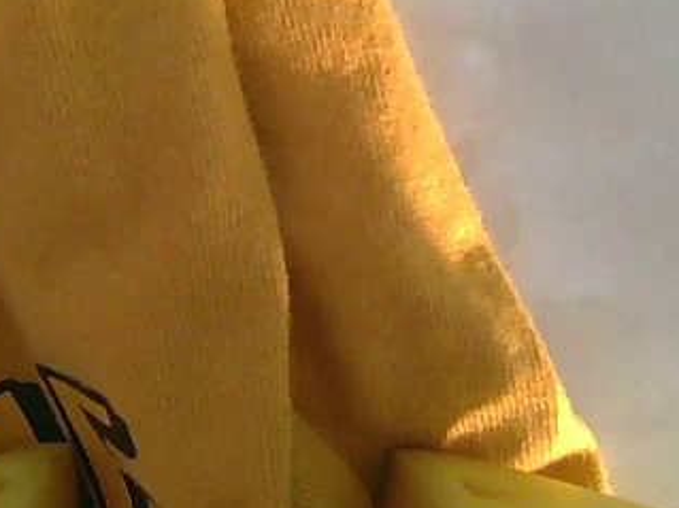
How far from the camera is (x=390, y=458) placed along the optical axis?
9.0 centimetres

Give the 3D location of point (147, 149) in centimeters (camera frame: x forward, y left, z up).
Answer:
(7.8, 1.8, 1.0)

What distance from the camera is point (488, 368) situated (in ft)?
0.281

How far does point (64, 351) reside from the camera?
0.285 feet

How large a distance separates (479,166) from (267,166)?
21mm

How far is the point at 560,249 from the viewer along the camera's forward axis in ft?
0.282

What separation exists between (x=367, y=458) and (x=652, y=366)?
3.0cm

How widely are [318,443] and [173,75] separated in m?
0.042

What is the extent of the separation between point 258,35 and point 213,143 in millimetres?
11

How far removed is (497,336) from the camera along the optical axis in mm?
85

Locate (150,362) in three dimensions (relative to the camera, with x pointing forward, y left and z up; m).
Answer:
(0.082, 0.019, -0.011)

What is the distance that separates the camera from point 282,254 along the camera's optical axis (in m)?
0.080

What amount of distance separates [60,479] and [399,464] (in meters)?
0.035

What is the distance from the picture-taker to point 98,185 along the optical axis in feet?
0.261

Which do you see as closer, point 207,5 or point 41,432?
point 207,5

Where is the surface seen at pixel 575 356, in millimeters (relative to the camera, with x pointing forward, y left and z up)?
(89, -23, -10)

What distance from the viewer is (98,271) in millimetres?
82

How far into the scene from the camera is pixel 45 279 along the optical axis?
0.279 feet
